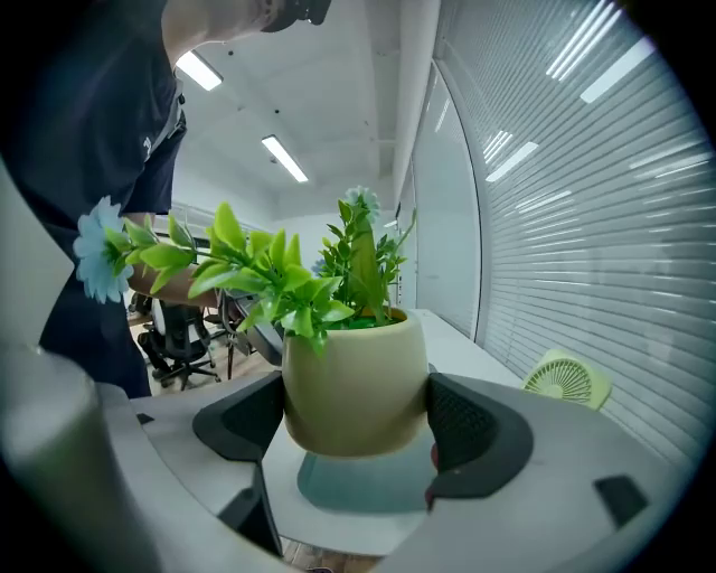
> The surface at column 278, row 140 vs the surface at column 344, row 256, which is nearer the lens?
The surface at column 344, row 256.
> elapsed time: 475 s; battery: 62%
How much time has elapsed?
475 seconds have elapsed.
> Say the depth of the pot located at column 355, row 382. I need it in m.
0.06 metres.
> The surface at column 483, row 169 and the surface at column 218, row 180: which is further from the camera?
The surface at column 218, row 180.
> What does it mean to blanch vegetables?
Boil them briefly, then cool them quickly
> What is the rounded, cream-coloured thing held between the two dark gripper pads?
It's a plant pot with leafy green stems in it.
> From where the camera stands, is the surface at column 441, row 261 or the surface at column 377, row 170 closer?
The surface at column 441, row 261.
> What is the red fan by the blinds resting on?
The fan by the blinds is light green, not red, and it's on the white table.
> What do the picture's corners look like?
Dark, from the wide-angle lens
